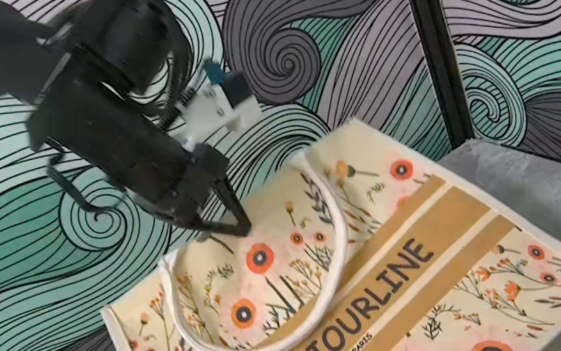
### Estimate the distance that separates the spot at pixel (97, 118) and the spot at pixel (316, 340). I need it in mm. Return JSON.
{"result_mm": 255}

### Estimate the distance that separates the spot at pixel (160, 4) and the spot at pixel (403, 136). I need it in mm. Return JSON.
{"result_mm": 497}

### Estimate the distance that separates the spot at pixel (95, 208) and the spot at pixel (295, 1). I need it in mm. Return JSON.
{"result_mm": 382}

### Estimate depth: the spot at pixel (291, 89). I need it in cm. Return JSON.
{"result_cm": 70.3}

